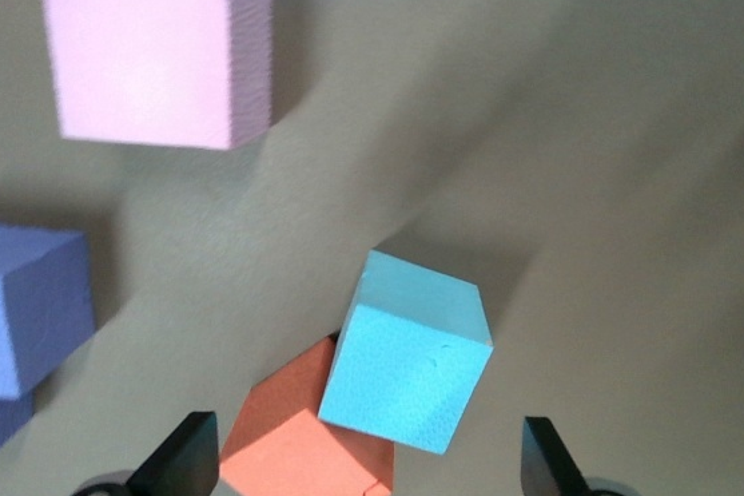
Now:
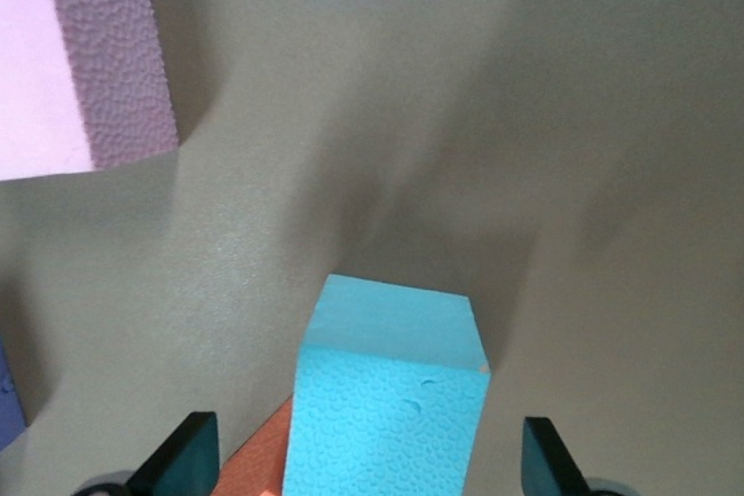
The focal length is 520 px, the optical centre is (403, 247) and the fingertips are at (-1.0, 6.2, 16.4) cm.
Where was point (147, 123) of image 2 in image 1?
[257, 110]
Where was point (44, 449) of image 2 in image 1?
[105, 355]
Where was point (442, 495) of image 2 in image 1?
[439, 432]
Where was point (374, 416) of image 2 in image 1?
[400, 365]
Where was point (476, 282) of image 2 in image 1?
[485, 276]
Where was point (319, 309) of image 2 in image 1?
[366, 277]
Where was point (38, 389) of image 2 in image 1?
[110, 302]
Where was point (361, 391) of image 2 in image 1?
[395, 345]
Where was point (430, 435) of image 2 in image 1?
[439, 385]
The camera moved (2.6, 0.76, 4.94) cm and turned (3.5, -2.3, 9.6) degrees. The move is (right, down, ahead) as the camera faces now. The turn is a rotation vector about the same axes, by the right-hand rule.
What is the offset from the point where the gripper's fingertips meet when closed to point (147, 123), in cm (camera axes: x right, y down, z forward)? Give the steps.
In image 1: (257, 110)
Lens distortion: small
Without the rotation = (257, 110) rotated by (-3.5, 2.3, -9.6) degrees = (263, 168)
Parallax in x = 263 - 147 = 116 px
Pixels from centre = 263 - 403 = -140 px
Depth = (focal length * move right - pixels from centre * move ahead) / parallax = (520 * 2.6 - (-140) * 4.94) / 116 = (1352 - (-691.6)) / 116 = 2043.6 / 116 = 17.6 cm
Right of the camera = (x - centre x) * depth / focal length = (147 - 403) * 17.6 / 520 = -8.7 cm
Down from the camera = (y - centre y) * depth / focal length = (123 - 247) * 17.6 / 520 = -4.2 cm
From the fingertips = (right, down, depth) - fingertips = (-8.7, -4.2, 17.6) - (-1.0, 6.2, 16.4) = (-7.7, -10.4, 1.2) cm
Between the fingers? no
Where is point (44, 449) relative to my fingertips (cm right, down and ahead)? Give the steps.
In image 1: (105, 355)
Lens distortion: small
Without the rotation = (105, 355) rotated by (-3.5, 2.3, -9.6) degrees = (152, 432)
Parallax in x = 152 - 44 = 108 px
Pixels from centre = 152 - 403 = -251 px
Depth = (focal length * move right - pixels from centre * move ahead) / parallax = (520 * 2.6 - (-251) * 4.94) / 108 = (1352 - (-1239.94)) / 108 = 2591.94 / 108 = 24.0 cm
Right of the camera ~ -16.8 cm
Down from the camera ~ 9.5 cm
From the fingertips = (right, down, depth) - fingertips = (-16.8, 9.5, 24.0) - (-1.0, 6.2, 16.4) = (-15.8, 3.3, 7.6) cm
Between the fingers? no
